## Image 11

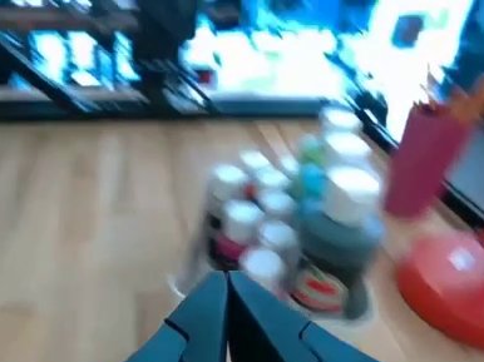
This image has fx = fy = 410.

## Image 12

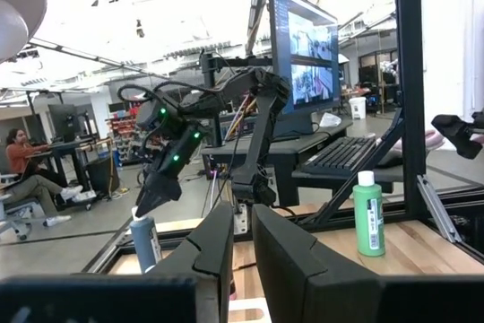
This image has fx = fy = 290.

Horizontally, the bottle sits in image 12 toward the right.
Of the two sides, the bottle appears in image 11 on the right.
